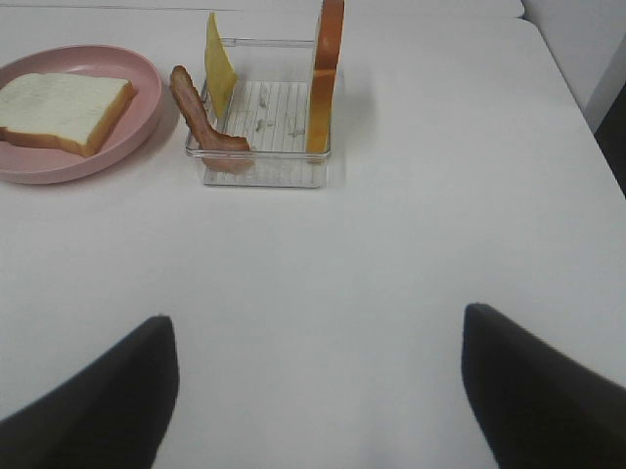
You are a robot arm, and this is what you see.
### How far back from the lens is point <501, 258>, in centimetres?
42.3 centimetres

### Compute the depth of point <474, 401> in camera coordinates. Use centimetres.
11.4 centimetres

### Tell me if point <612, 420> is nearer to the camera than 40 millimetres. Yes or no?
no

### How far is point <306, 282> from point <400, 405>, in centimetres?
11.9 centimetres

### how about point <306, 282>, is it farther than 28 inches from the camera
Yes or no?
no

